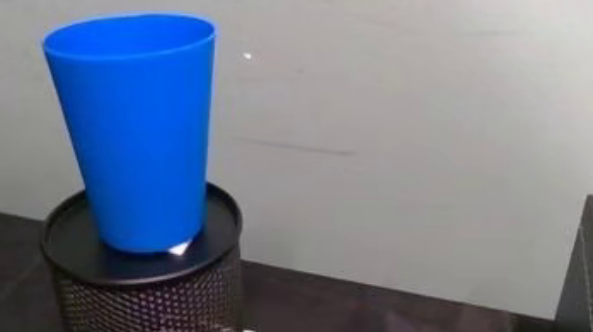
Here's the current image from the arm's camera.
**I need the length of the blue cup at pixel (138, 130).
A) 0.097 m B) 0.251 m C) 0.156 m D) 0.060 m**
A) 0.097 m

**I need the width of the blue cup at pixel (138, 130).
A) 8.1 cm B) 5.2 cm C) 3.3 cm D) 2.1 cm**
B) 5.2 cm

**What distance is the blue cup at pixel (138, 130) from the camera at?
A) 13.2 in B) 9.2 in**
B) 9.2 in

